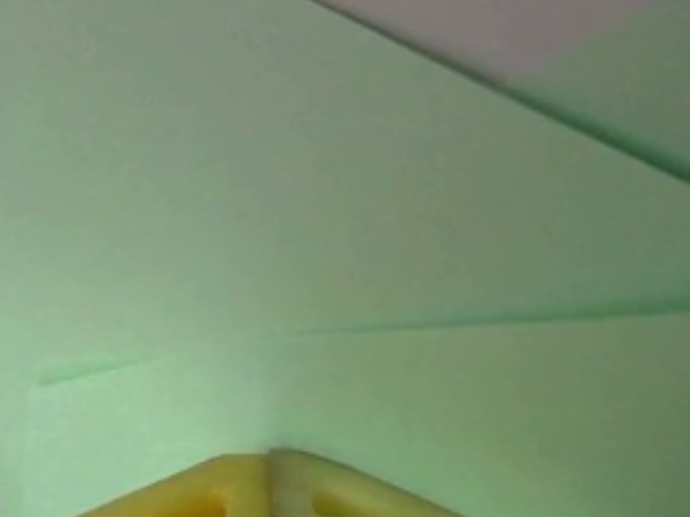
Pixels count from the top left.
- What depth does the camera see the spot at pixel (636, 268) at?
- Roughly 0.062 metres
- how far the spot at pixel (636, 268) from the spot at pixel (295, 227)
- Roughly 0.028 metres
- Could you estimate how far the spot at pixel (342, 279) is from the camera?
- Roughly 0.080 metres
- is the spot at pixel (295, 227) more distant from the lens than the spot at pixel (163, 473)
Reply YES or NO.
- NO
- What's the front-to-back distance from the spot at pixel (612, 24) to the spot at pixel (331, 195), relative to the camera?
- Roughly 0.021 metres
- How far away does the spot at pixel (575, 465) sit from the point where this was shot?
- Roughly 0.072 metres
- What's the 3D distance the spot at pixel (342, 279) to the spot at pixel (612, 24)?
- Roughly 0.031 metres
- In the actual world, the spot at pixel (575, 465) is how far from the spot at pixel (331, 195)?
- Roughly 0.025 metres
